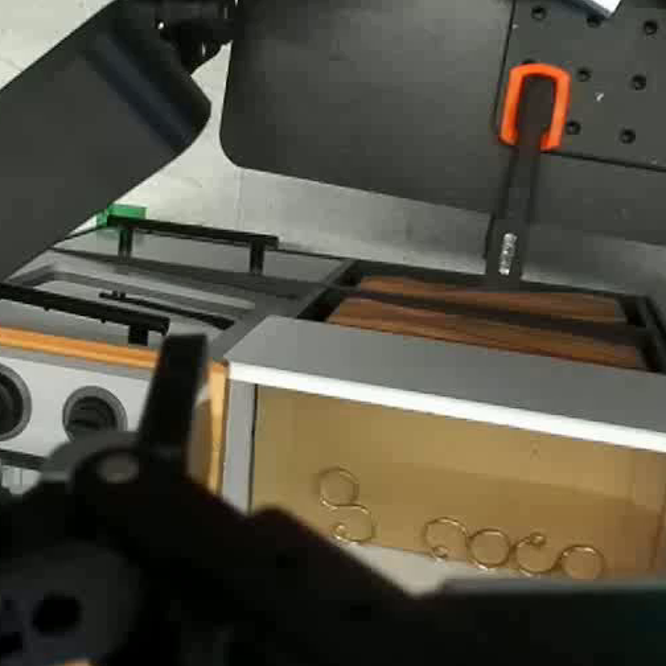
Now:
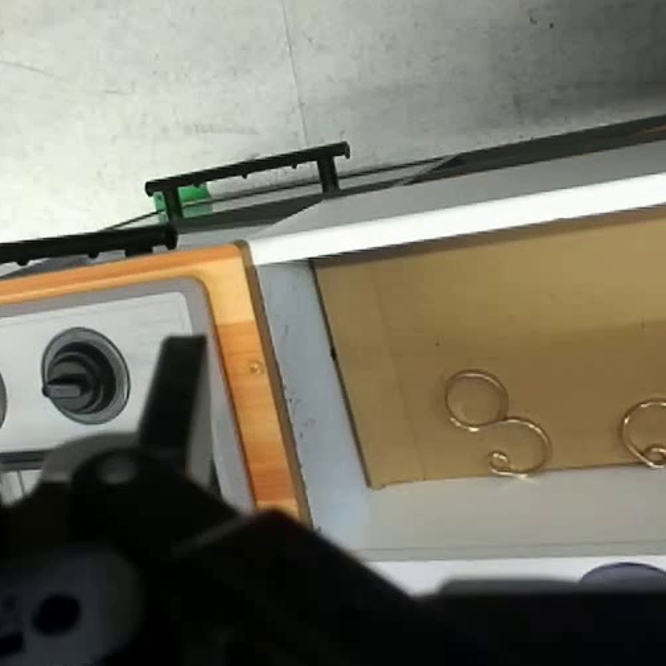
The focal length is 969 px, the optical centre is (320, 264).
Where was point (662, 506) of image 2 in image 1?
hidden
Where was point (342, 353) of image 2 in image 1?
[259, 434]
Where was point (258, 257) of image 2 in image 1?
[233, 374]
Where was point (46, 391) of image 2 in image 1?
[66, 424]
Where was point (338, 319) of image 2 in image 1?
[263, 411]
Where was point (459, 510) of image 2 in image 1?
hidden
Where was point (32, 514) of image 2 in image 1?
on the gripper
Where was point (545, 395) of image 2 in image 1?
[384, 498]
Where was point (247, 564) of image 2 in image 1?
on the gripper
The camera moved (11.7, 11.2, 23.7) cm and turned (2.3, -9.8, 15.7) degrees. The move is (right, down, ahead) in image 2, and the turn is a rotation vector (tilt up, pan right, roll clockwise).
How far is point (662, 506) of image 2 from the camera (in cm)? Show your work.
Same point in image 1: hidden, so can't triangulate
Depth by eye ≈ 48.0 cm
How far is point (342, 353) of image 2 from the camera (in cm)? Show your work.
Same point in image 1: (259, 434)
Lens distortion: small
Corrected for the turn = (259, 434) rotated by (-2.3, 9.8, -15.7) degrees = (478, 463)
Disparity in x = 478 − 342 = 136 px
Pixels from centre = 478 − 320 = 158 px
Depth = (focal length × move right − pixels from centre × move ahead) ÷ disparity = (969 × 11.7 − 158 × 23.7) ÷ 136 = (11337.3 − 3744.6) ÷ 136 = 7592.7 ÷ 136 = 55.8 cm
